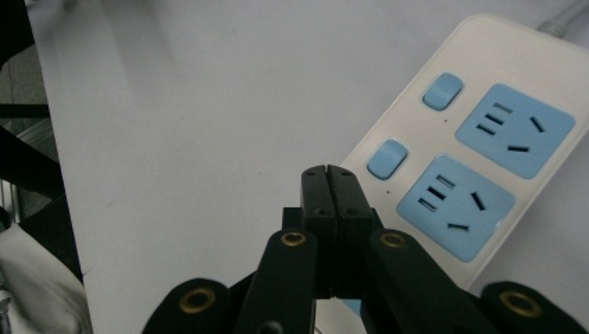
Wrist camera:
Prompt: How far away does the blue switch sit from the point where this was shot in inches?
Response: Approximately 5.3 inches

Prompt: how wide would u say the blue switch is
Report lengths in inches.
Response: Approximately 0.5 inches

Prompt: how big is the blue switch lengthwise
Report lengths in inches.
Response: Approximately 0.7 inches

